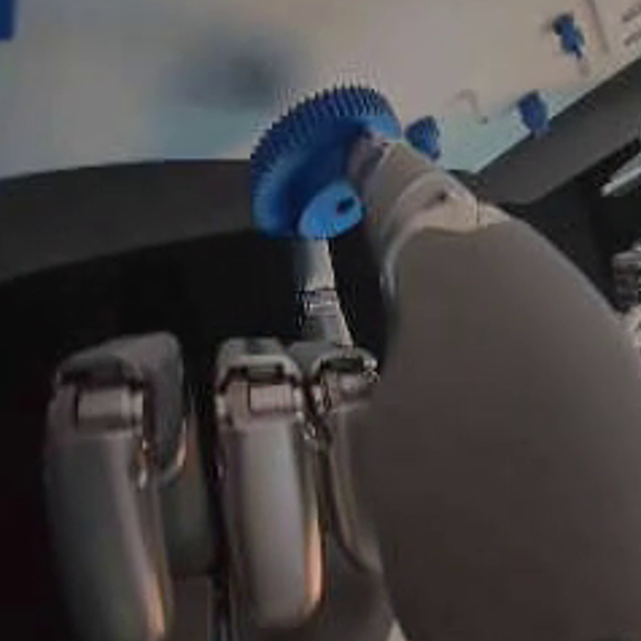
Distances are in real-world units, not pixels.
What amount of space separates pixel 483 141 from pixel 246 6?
23.7 centimetres

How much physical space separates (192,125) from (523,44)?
0.17 meters

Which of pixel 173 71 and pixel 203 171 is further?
pixel 203 171

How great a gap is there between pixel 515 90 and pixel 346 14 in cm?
15.4

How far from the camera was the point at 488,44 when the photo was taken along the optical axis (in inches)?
5.97

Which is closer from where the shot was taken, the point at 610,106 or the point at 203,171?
the point at 203,171

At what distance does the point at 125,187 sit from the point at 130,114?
4.7 cm

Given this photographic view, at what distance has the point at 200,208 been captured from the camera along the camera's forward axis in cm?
21.9

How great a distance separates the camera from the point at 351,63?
0.470 feet

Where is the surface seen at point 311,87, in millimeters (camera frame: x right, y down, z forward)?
(-7, -83, 151)

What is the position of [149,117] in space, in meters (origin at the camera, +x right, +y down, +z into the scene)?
(-0.070, -0.061, 0.129)

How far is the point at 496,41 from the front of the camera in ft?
0.49

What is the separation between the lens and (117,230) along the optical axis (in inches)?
7.70

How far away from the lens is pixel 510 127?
25.9 cm

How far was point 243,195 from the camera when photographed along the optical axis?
0.23 metres

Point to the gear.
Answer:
(327,160)

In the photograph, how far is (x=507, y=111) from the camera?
23.1 cm
